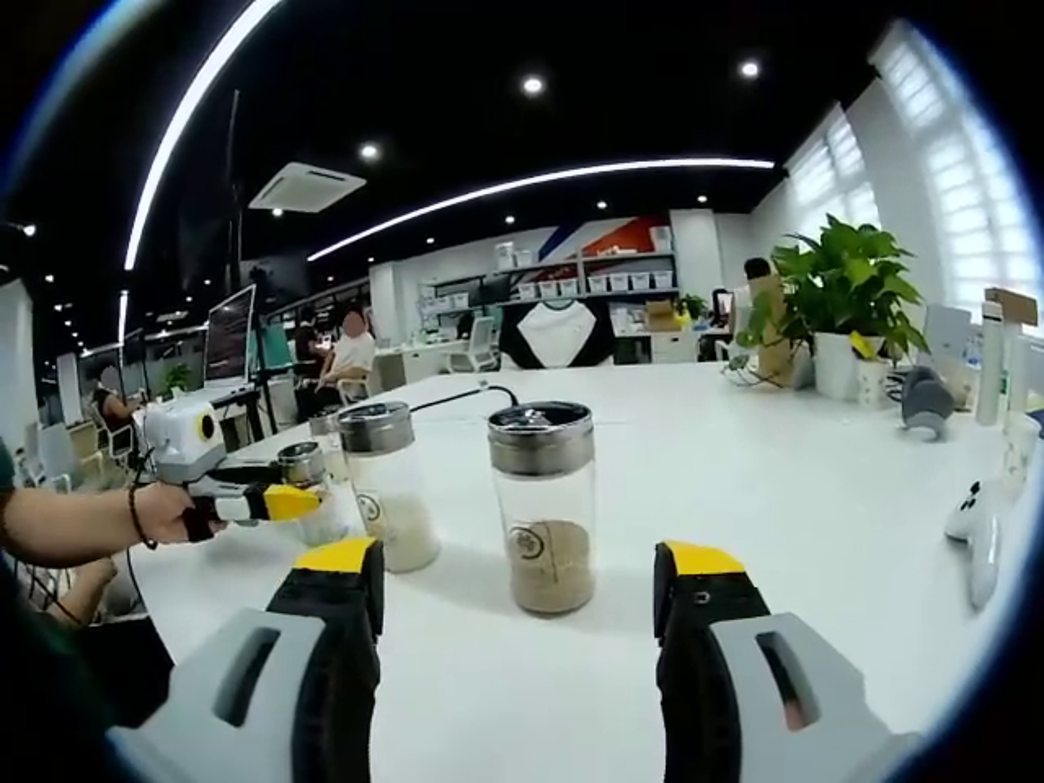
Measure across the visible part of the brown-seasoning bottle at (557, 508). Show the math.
Physical size ≈ 4.9 cm
Opposite edges: (499, 508), (594, 508)
Size in the image = 594 - 499 = 95 px
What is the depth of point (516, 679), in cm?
12.9
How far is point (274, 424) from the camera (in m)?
1.624
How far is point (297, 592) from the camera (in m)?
0.065
